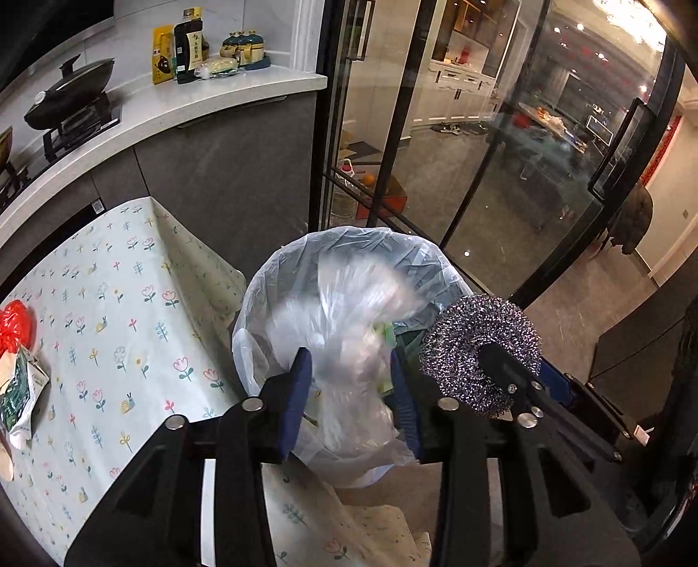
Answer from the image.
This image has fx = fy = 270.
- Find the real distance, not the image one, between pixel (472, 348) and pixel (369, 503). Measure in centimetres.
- 90.7 centimetres.
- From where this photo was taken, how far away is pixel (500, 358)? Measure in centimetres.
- 13.3 centimetres.
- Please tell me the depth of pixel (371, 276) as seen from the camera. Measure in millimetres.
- 329 millimetres.
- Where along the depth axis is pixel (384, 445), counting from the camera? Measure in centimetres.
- 17.0 centimetres.
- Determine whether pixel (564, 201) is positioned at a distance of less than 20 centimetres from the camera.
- No.
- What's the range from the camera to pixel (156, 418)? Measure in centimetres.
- 16.1 centimetres.
